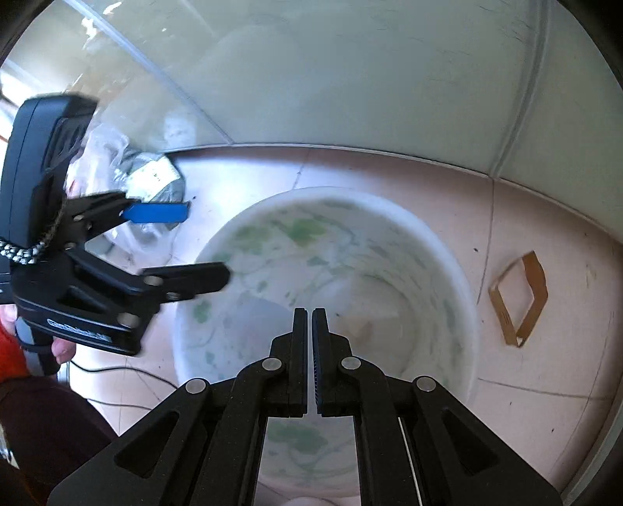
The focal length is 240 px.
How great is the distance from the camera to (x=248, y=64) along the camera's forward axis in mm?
130

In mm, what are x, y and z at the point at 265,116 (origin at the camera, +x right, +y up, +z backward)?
(-36, 128, -189)

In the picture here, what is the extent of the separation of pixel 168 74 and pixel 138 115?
121mm

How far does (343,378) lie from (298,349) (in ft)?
0.073

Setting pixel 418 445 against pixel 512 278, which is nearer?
pixel 418 445

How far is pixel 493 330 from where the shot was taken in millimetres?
155

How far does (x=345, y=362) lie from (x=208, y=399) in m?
0.047

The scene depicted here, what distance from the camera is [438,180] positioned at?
19.9cm

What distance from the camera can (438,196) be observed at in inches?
7.80

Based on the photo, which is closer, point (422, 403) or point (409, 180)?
point (422, 403)

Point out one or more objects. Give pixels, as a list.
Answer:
- brown cardboard sleeve (520,300)

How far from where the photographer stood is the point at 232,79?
14.7cm

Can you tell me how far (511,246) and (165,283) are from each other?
0.269m

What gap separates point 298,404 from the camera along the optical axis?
0.065 meters

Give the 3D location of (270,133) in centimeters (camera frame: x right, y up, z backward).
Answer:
(-3.5, 12.3, -21.5)

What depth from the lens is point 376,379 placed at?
0.219 ft

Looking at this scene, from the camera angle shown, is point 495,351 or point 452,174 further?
point 452,174

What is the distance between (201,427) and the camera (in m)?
0.052
